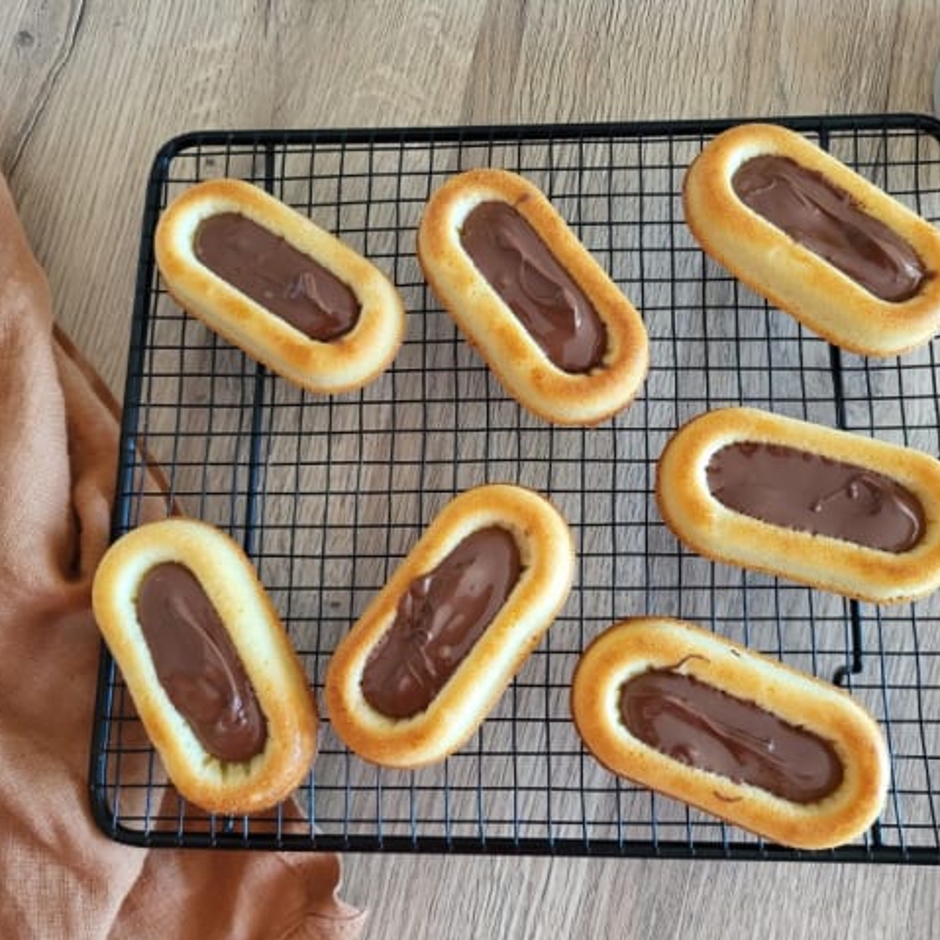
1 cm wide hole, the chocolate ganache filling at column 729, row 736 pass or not no
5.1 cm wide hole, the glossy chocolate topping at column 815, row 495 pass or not yes
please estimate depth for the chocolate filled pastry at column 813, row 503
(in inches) about 21.2 in
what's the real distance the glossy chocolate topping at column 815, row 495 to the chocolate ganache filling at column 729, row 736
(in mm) about 79 mm
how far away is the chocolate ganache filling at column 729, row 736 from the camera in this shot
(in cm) about 52.2 cm
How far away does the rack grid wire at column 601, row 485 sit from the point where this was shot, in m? about 0.592 m
